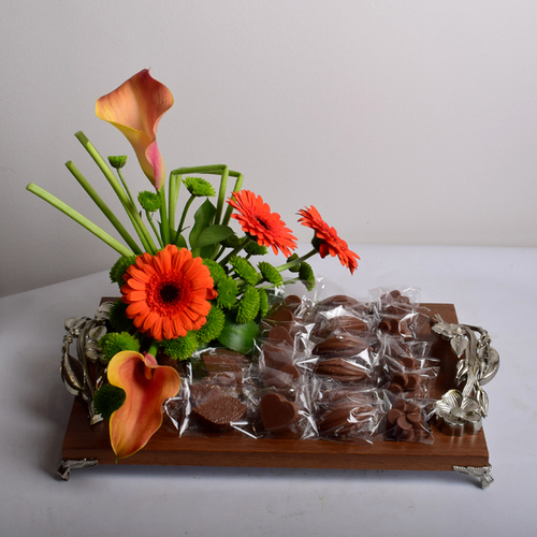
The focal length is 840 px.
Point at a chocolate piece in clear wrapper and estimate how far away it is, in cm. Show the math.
Position in the image: (216, 407)
Endpoints: (192, 394), (240, 419)
Apparent size = √((240 - 192)² + (419 - 394)²) = 54 px
Actual size ≈ 5.4 cm
Distance from the camera = focal length · actual size / apparent size = 840 · 5.4 / 54 = 84.0 cm
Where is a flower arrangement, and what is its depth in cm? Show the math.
Position in the image: (182, 263)
Endpoints: (136, 450), (172, 96)
Apparent size = √((172 - 136)² + (450 - 96)²) = 356 px
Actual size ≈ 35.5 cm
Distance from the camera = focal length · actual size / apparent size = 840 · 35.5 / 356 = 83.8 cm
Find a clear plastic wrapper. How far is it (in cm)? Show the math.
Position in the image: (349, 416)
Endpoints: (315, 419), (385, 411)
Apparent size = √((385 - 315)² + (419 - 411)²) = 70 px
Actual size ≈ 7.1 cm
Distance from the camera = focal length · actual size / apparent size = 840 · 7.1 / 70 = 85.2 cm
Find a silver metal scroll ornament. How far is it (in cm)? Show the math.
Position in the image: (468, 373)
Endpoints: (463, 435), (469, 324)
Apparent size = √((469 - 463)² + (435 - 324)²) = 111 px
Actual size ≈ 11.7 cm
Distance from the camera = focal length · actual size / apparent size = 840 · 11.7 / 111 = 88.5 cm
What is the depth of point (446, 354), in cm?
95.0
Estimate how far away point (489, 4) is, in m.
1.140
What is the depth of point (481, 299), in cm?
115.1
